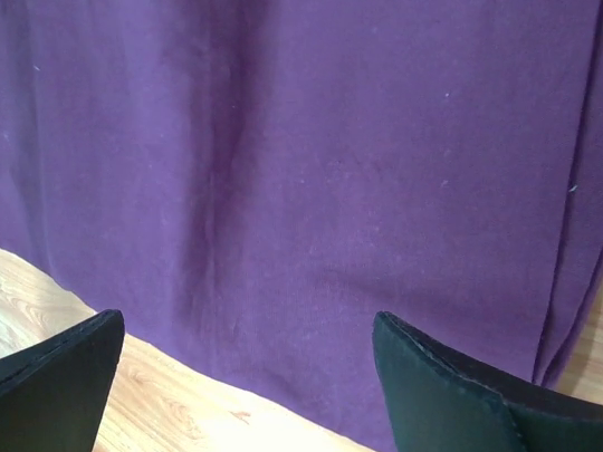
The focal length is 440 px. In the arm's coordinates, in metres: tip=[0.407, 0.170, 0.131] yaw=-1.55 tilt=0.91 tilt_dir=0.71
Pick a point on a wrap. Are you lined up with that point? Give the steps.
Wrap: at (279, 167)
Spot straight below the gripper: (381, 268)
Error right in the picture ≈ -0.066 m
Error up in the picture ≈ 0.053 m
Picture right, in the arm's axes = (cos(yaw), sin(yaw)) = (cos(-1.55), sin(-1.55)) = (0.021, -1.000)
Picture up, in the arm's axes = (-sin(yaw), cos(yaw)) = (1.000, 0.021)
Move = error right * picture right + error up * picture up = -0.066 * (0.021, -1.000) + 0.053 * (1.000, 0.021) = (0.052, 0.067) m
Goal = tip + move = (0.407, 0.170) + (0.052, 0.067) = (0.459, 0.237) m
Length of the move = sqrt(0.052^2 + 0.067^2) = 0.085 m
Lined up (within 0.02 m)? 0.085 >= 0.02, so no
